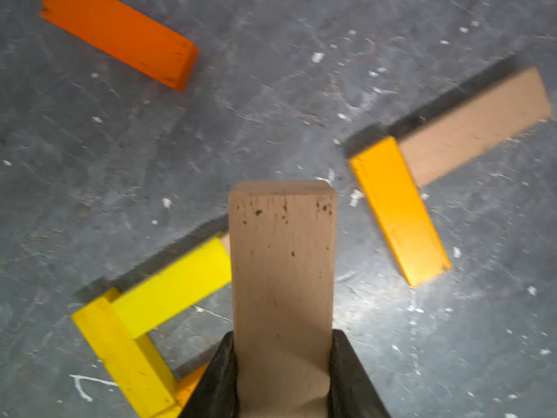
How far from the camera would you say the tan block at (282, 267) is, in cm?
7.3 cm
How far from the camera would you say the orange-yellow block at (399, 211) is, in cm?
16.9 cm
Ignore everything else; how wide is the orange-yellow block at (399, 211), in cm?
3.0 cm
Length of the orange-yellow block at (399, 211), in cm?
9.0 cm
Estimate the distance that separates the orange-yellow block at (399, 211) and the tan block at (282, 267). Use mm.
120 mm
